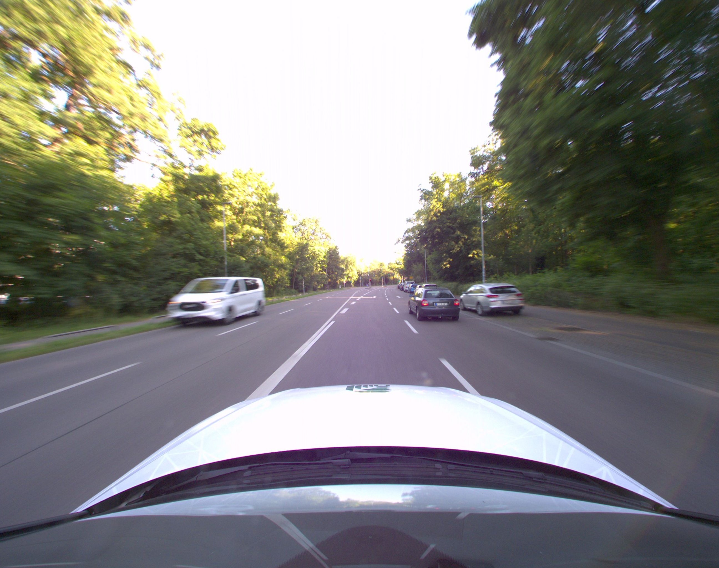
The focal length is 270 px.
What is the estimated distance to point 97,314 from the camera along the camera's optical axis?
12.9 meters

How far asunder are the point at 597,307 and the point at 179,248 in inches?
930

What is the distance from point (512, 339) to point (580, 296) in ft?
27.6

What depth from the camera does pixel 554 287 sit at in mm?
15305

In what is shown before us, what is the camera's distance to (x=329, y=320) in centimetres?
1138

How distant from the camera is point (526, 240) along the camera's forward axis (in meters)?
25.7

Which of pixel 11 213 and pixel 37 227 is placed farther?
pixel 37 227

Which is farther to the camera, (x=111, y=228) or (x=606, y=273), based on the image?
(x=606, y=273)

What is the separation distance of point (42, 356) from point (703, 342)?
14711 mm

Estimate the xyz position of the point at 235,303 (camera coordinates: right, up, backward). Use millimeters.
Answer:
(-5359, -861, -11167)

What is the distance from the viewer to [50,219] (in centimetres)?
992

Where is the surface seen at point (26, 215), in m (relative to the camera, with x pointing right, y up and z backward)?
(-12.44, 2.42, -9.90)

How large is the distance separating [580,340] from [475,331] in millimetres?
2602

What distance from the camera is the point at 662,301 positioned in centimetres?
901

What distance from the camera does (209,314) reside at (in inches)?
427

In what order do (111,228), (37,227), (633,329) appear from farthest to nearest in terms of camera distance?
(111,228), (37,227), (633,329)

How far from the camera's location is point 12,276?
10.2 metres

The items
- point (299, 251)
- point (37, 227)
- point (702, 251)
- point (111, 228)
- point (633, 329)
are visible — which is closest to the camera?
point (633, 329)

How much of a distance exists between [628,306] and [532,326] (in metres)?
5.13

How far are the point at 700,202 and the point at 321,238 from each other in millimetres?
64020

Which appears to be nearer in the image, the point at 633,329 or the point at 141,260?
the point at 633,329

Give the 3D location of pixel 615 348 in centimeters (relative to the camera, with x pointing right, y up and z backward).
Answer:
(550, -143, -591)

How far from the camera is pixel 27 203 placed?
989cm
